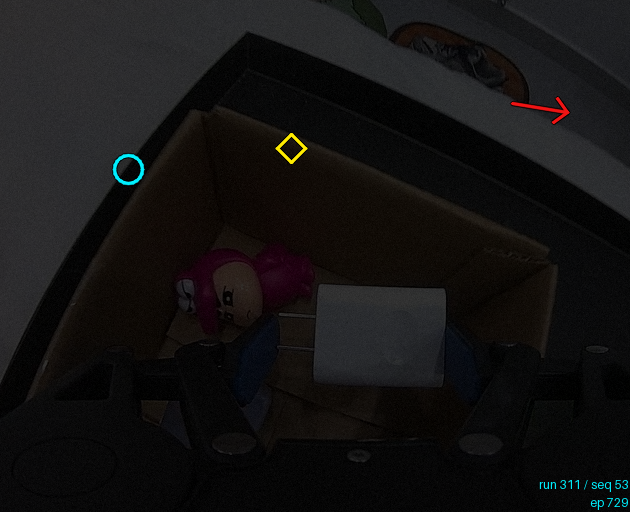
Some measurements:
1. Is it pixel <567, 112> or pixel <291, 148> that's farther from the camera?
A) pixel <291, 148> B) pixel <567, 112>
B
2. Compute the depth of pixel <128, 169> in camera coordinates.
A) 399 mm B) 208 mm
B
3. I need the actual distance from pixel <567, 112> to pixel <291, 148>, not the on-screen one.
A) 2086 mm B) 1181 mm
B
